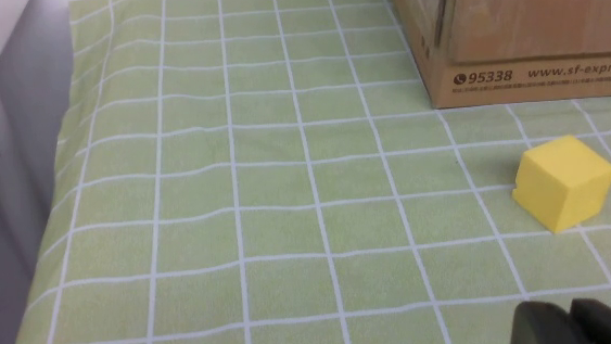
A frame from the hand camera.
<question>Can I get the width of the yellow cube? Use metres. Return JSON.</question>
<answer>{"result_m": 0.055}</answer>
